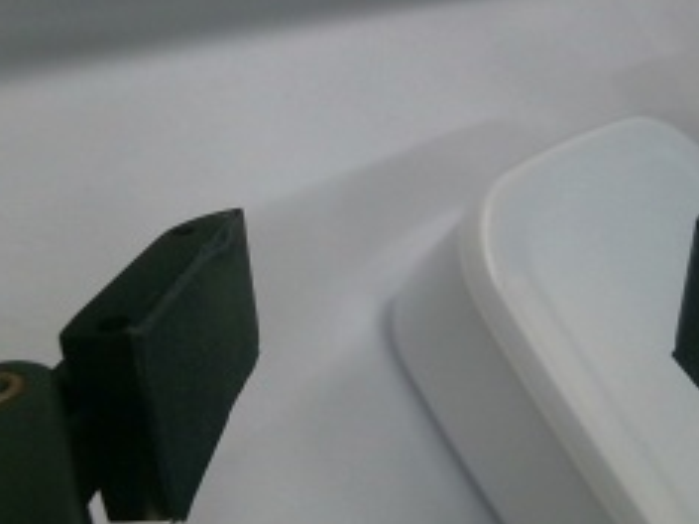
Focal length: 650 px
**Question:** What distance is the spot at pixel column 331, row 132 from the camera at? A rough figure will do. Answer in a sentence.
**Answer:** Along the camera's viewing axis, the spot at pixel column 331, row 132 is 0.23 m out.

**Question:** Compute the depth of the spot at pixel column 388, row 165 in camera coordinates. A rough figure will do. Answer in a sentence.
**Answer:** Judging by eye, the spot at pixel column 388, row 165 is 0.23 m from the camera.

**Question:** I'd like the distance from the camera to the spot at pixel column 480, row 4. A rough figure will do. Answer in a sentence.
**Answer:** Along the camera's viewing axis, the spot at pixel column 480, row 4 is 0.30 m out.

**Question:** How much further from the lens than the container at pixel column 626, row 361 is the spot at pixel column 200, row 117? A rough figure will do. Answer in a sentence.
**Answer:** The distance from the camera to the spot at pixel column 200, row 117 exceeds that to the container at pixel column 626, row 361 by 0.06 m.

